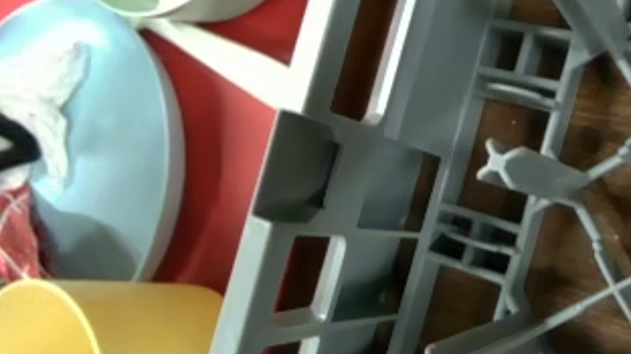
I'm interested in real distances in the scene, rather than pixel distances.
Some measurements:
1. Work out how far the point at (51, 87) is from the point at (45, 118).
1.7 cm.
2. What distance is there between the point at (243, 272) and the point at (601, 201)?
12.7 cm.
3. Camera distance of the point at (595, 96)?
22.3 cm.
